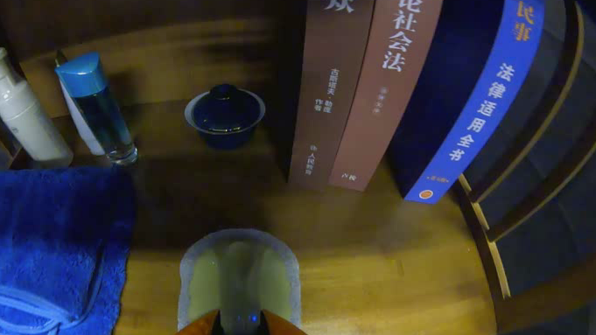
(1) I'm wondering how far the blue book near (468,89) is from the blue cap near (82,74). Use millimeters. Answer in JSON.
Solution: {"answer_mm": 273}
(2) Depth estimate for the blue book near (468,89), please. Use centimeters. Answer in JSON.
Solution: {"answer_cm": 16.2}
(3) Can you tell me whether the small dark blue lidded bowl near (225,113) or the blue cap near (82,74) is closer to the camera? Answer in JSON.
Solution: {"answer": "blue cap"}
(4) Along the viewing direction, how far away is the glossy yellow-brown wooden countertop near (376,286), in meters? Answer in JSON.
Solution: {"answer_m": 0.203}
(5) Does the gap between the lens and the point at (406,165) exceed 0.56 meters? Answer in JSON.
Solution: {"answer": false}
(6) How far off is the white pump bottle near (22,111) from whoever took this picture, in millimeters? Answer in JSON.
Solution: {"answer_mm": 168}
